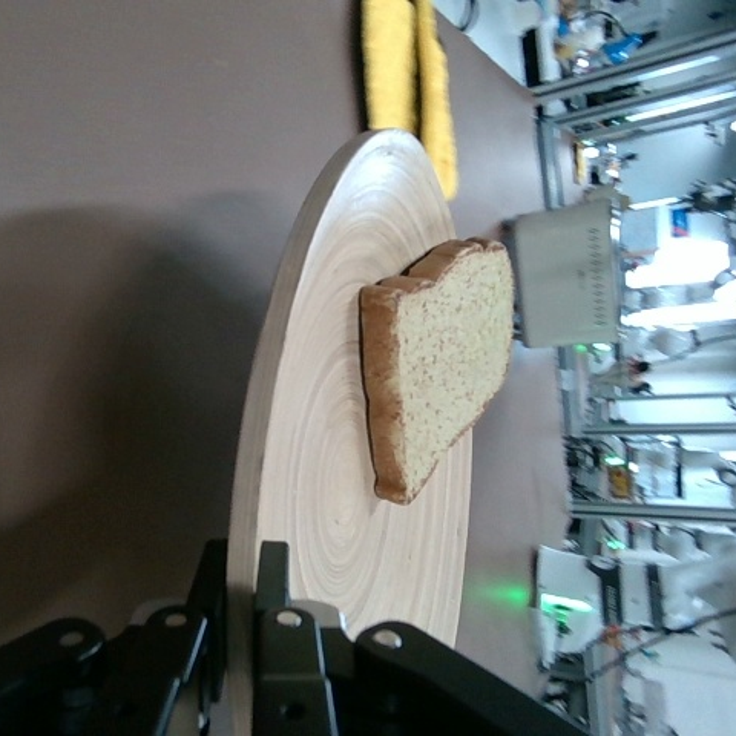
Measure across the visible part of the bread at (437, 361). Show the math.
Real size ≈ 10.5 cm
Opposite edges: (437, 246), (437, 463)
Size in pixels = 463 − 246 = 217 px
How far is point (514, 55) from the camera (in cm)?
144.0
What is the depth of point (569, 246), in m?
0.991
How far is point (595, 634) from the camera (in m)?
1.097
